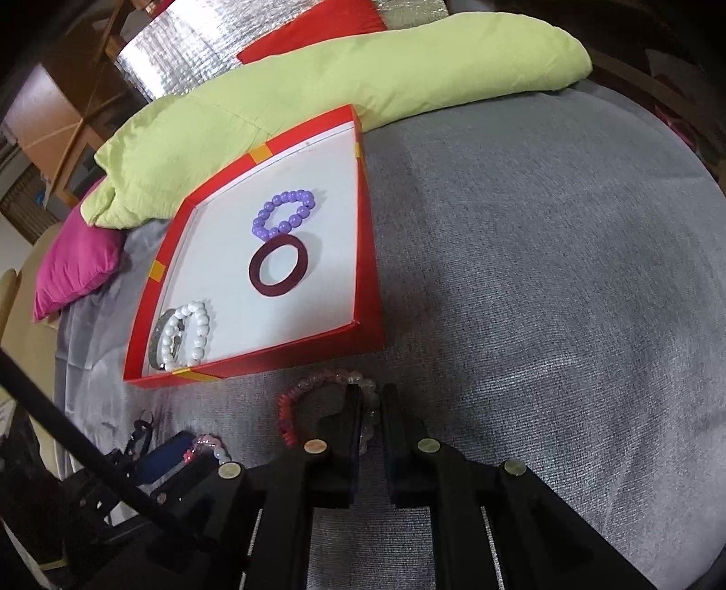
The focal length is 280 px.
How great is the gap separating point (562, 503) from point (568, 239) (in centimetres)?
13.7

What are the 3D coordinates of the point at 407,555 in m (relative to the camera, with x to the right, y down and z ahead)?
(0.017, 0.102, 0.089)

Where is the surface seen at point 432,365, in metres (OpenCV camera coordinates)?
(0.029, 0.021, 0.123)

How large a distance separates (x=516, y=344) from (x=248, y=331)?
0.156 meters

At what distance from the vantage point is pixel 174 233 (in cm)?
28.7

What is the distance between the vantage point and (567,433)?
8.7 centimetres

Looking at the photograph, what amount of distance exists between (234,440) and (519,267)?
0.623 ft

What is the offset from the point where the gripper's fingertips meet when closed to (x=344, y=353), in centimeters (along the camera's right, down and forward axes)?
(-1.3, -2.0, 0.8)

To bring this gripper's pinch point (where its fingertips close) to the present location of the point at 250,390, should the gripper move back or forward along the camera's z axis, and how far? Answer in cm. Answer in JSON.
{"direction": "forward", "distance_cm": 2.6}

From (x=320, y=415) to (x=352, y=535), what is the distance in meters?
0.063

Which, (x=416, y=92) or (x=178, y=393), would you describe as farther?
(x=416, y=92)

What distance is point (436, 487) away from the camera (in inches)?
2.48

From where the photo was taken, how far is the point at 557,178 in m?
0.144

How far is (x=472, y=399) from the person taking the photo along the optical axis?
110mm

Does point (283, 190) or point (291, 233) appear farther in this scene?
point (283, 190)

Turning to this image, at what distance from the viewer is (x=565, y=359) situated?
0.101 metres

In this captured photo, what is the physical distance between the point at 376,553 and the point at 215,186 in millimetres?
406

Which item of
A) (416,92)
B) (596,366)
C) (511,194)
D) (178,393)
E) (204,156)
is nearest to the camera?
(596,366)

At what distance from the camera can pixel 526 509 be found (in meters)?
0.049

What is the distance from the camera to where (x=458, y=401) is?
112mm

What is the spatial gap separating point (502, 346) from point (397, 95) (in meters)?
0.263

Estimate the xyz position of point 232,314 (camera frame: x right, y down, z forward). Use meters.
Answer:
(-0.099, -0.004, 0.186)

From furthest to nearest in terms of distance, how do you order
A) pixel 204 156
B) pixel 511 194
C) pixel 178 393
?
pixel 204 156, pixel 178 393, pixel 511 194

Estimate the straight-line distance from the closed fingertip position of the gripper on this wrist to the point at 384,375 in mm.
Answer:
13

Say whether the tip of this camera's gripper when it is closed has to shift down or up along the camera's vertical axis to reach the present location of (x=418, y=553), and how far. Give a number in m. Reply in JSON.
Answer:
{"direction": "down", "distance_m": 0.064}

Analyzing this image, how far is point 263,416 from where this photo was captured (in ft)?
0.473

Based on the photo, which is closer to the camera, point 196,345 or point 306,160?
point 196,345
